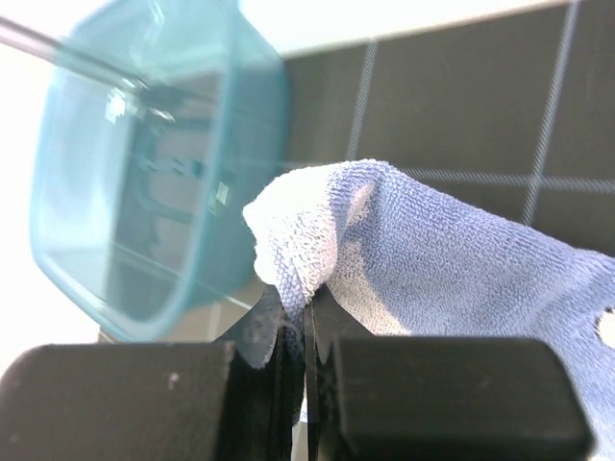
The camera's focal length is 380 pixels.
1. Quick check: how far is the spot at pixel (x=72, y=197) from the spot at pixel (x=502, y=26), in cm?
around 47.0 cm
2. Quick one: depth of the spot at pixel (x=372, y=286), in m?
around 0.147 m
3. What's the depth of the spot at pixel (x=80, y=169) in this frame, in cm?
around 45.4 cm
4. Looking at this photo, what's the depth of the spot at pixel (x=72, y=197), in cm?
around 45.3 cm
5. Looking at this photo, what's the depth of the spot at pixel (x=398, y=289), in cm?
around 14.7 cm
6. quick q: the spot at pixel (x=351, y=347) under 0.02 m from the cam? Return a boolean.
false
